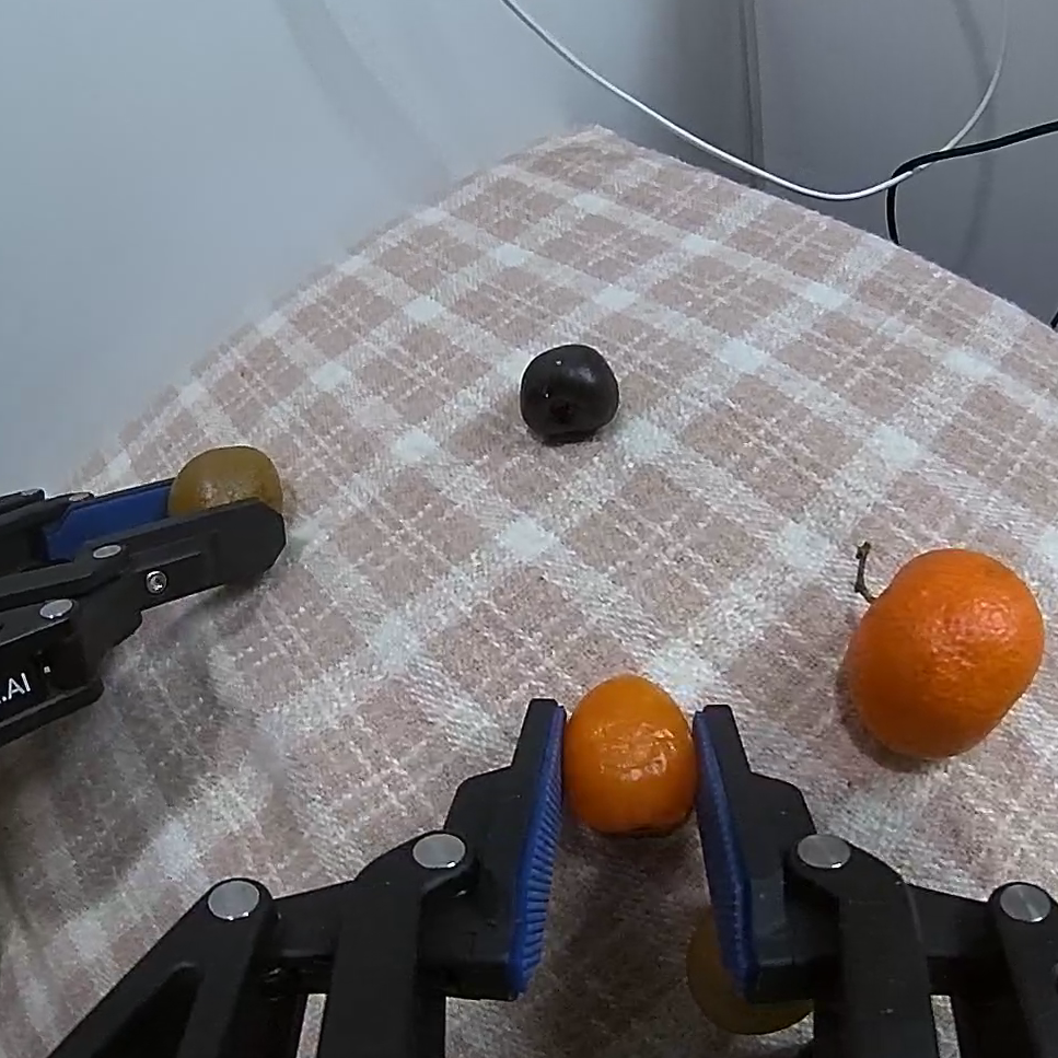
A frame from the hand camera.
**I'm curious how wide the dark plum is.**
1.0 in

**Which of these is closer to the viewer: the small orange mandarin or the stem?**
the small orange mandarin

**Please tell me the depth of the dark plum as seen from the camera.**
6.1 in

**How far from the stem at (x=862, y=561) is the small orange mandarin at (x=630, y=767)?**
2.7 in

